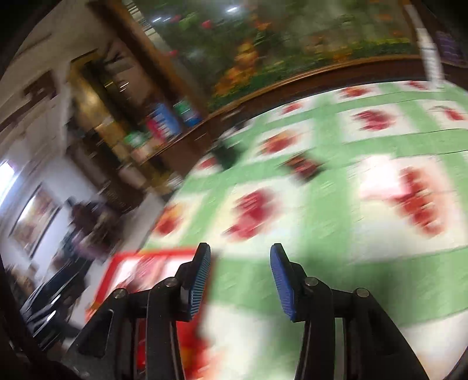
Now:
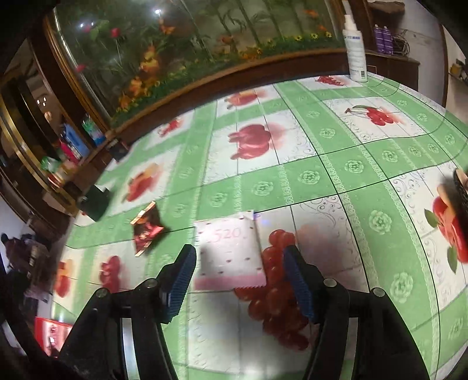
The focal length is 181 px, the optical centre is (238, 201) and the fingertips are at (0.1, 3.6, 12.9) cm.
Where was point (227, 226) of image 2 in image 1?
[381, 164]
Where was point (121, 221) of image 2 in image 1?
[263, 166]
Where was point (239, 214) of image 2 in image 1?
[386, 158]
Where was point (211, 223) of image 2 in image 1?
[368, 162]
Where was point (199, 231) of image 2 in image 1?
[357, 167]
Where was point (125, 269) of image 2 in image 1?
[280, 195]
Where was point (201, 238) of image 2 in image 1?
[361, 171]
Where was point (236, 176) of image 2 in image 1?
[373, 139]
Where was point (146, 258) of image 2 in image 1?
[304, 186]
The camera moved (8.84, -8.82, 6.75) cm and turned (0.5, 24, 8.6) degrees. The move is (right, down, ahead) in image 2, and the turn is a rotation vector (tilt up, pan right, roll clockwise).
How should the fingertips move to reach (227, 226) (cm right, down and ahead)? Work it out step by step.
Match in image 1: (381, 164)
Lens distortion: too large to triangulate
Depth by eye ≈ 14.4 cm
Right of the camera = (x − centre x) × depth ÷ focal length = (227 − 238) × 14.4 ÷ 181 = -0.9 cm
Down from the camera = (y − centre y) × depth ÷ focal length = (226 − 201) × 14.4 ÷ 181 = 2.0 cm
Offset = (right, down, depth) − fingertips = (-0.9, 2.0, 14.4) − (0.1, 3.6, 12.9) = (-1.0, -1.6, 1.5) cm
If I closed now, would that point be between the fingertips? no
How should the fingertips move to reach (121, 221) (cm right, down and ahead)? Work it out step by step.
Match in image 1: (263, 166)
Lens distortion: too large to triangulate
Depth by eye ≈ 24.1 cm
Right of the camera ≈ -18.6 cm
Down from the camera ≈ 3.2 cm
Offset = (right, down, depth) − fingertips = (-18.6, 3.2, 24.1) − (0.1, 3.6, 12.9) = (-18.7, -0.4, 11.2) cm
If I closed now, would that point be between the fingertips? no
